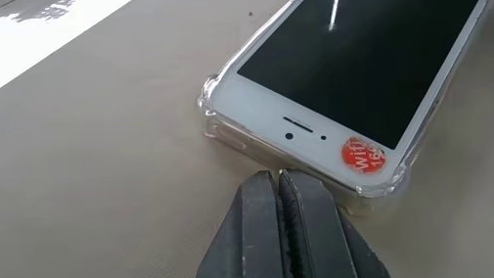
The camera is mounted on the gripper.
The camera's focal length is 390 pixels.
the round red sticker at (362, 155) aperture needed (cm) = 1.2
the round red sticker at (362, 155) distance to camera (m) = 0.106
